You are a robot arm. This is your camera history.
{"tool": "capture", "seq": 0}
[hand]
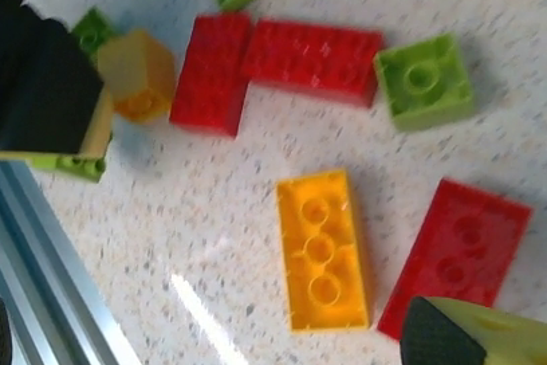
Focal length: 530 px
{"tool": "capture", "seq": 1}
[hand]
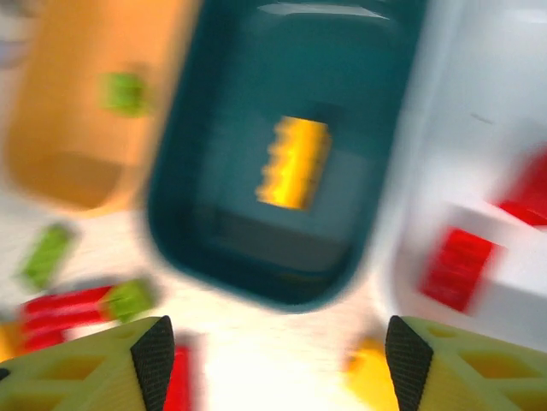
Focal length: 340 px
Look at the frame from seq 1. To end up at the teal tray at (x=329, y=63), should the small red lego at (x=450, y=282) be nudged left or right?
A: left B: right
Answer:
A
